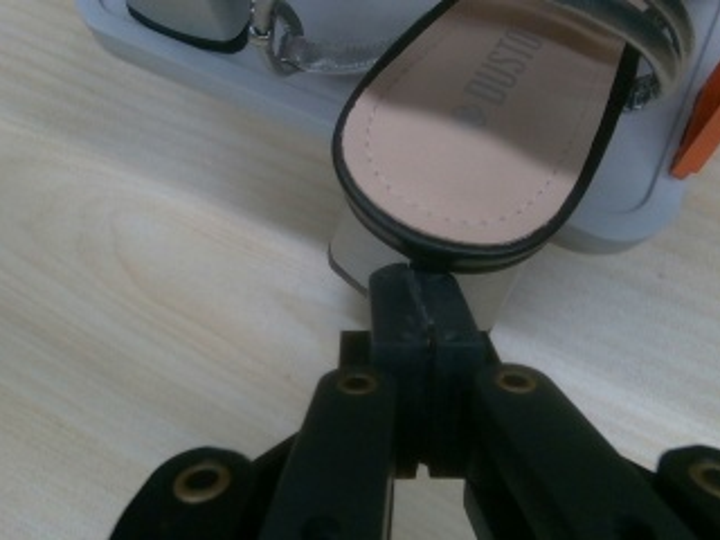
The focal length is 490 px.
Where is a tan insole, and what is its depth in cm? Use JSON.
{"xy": [471, 127], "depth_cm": 9.7}
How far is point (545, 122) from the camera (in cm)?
10.1
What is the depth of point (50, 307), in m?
0.174
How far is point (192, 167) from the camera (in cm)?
18.5
